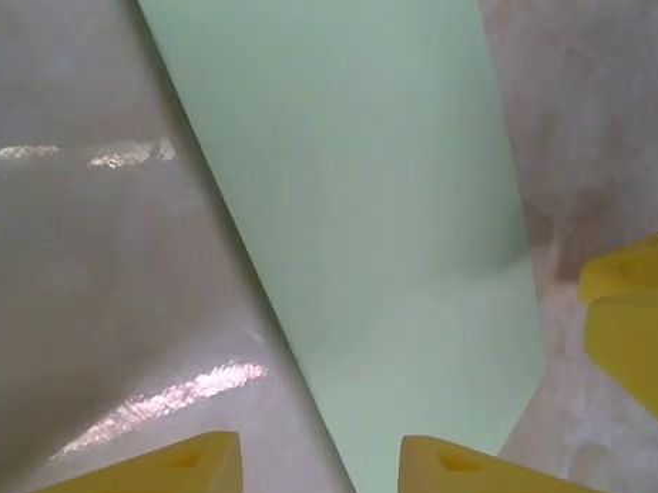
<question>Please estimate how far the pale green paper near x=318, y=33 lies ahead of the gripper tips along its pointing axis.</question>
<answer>About 2.4 in along the axis.</answer>
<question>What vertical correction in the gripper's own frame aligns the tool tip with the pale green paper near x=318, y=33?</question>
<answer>Go 2.4 in up.</answer>
